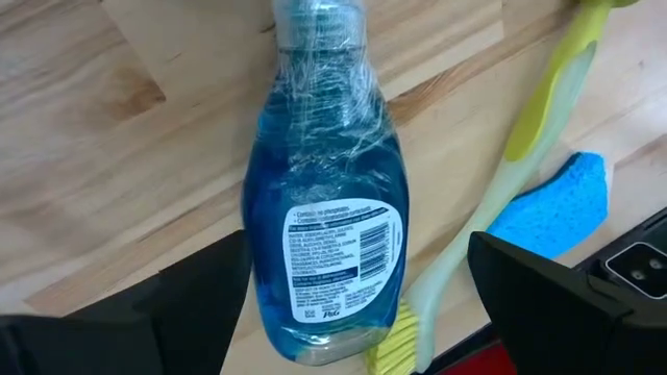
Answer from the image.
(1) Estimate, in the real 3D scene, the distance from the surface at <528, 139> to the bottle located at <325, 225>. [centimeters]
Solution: 12.6
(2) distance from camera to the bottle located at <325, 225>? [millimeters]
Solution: 127
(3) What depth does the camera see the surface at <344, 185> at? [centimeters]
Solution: 12.2
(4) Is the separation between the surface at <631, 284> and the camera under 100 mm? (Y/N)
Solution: N.
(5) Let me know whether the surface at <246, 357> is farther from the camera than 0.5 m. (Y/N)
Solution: N.
